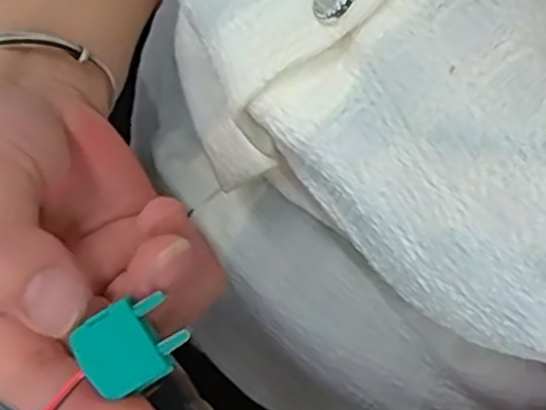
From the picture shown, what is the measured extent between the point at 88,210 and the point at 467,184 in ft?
0.409

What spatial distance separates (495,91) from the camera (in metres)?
0.178

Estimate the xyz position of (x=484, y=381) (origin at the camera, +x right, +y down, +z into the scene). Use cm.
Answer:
(9.4, 7.7, 32.3)

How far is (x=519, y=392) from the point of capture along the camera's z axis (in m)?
0.321

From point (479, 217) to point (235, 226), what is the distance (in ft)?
0.585

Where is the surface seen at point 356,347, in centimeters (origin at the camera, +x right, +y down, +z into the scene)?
(3.9, 6.5, 33.5)

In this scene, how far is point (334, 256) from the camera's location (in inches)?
13.07

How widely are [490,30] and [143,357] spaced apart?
0.119 m

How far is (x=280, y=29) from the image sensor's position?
0.210m

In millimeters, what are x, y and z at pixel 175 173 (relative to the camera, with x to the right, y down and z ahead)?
(-48, -16, 362)

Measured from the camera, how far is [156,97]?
16.03 inches

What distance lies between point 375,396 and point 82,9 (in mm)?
215

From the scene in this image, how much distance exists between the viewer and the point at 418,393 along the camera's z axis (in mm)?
337

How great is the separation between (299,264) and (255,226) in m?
0.028

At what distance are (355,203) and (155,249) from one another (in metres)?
0.062

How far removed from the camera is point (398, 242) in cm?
20.7

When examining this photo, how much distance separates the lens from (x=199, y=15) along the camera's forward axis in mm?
233

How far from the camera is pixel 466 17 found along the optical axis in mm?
184
